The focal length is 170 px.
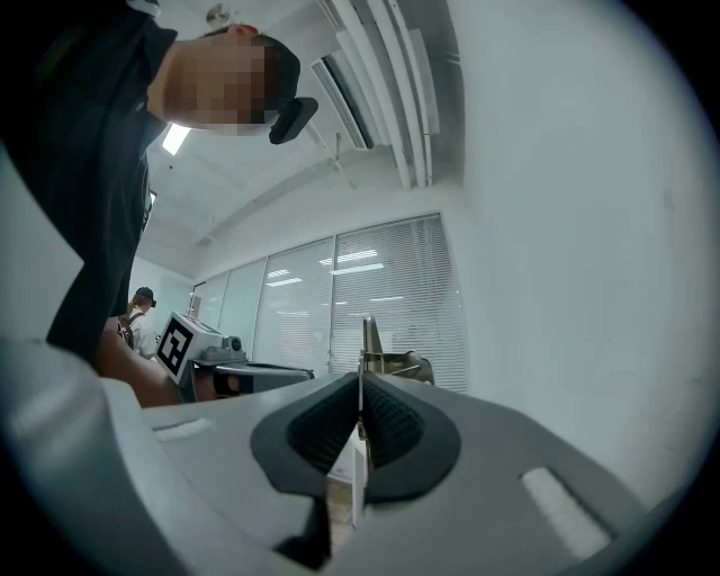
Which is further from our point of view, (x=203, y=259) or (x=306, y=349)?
(x=203, y=259)

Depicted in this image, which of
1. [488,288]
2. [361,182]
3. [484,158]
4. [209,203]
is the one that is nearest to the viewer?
[484,158]

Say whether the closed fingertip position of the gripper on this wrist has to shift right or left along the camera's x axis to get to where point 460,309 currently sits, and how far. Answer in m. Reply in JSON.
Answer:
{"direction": "right", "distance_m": 0.723}

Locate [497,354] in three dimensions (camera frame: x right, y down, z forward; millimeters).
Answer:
(924, 470, 922)

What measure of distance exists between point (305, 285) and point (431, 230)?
1317mm

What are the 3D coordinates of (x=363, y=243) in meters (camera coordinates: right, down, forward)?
(0.029, -0.394, 1.575)

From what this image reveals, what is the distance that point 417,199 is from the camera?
146.7cm

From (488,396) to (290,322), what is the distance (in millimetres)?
1808

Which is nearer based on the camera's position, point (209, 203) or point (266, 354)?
point (266, 354)

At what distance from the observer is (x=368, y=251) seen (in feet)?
5.036

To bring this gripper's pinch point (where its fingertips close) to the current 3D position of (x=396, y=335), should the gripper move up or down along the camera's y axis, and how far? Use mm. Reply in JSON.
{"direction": "down", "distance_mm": 330}

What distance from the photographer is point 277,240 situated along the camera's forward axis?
211.8cm

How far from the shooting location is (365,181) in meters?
1.797

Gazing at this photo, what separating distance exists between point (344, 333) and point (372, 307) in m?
0.327

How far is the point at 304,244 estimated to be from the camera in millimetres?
1882

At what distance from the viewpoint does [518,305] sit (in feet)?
2.421

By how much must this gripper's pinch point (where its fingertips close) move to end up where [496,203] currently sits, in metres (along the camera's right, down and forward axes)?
(0.799, -0.534, 0.676)

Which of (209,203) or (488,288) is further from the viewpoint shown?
(209,203)

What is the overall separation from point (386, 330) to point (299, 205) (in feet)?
6.479

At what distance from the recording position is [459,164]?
4.344 ft

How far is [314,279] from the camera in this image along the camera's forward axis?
5.545 feet

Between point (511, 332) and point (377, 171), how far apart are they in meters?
2.025

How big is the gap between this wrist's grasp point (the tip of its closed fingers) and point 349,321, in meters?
1.344

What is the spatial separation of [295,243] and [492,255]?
6.490 ft

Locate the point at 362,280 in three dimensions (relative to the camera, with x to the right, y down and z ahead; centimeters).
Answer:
(1.7, -4.1, 147.8)

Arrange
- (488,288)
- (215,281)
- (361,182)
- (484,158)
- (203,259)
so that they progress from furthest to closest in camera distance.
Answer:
(203,259) → (215,281) → (361,182) → (488,288) → (484,158)

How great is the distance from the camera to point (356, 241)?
63.72 inches
